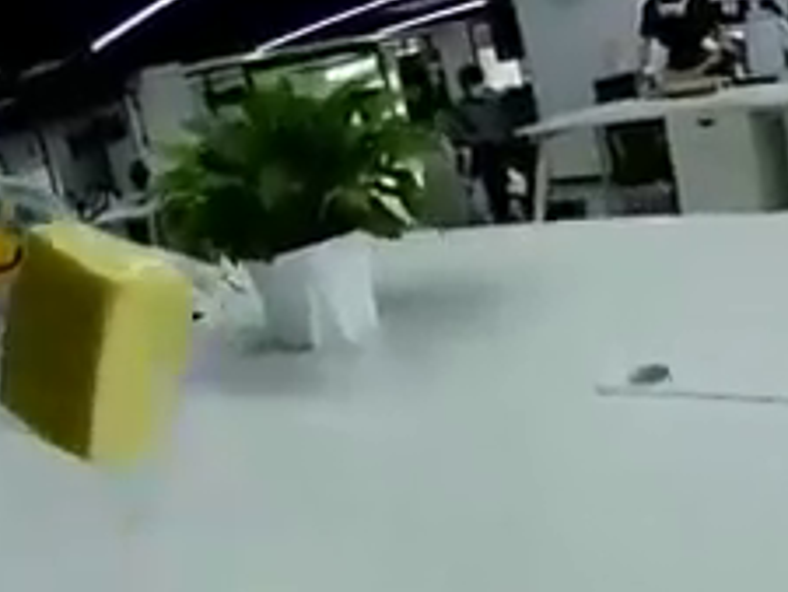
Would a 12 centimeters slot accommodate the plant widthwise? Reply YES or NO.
NO
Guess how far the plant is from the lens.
About 79.5 centimeters
